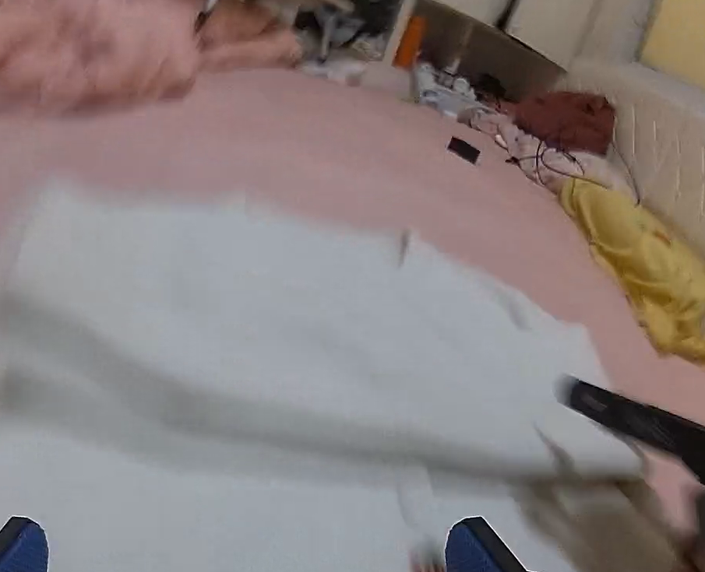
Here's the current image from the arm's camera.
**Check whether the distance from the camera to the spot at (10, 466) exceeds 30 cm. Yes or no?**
No.

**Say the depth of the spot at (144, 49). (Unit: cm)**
56.9

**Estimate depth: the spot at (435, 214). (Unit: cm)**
61.0

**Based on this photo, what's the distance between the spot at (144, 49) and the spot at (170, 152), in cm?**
21.9

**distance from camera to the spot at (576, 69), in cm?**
154.5

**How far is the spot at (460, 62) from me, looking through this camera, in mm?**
1721

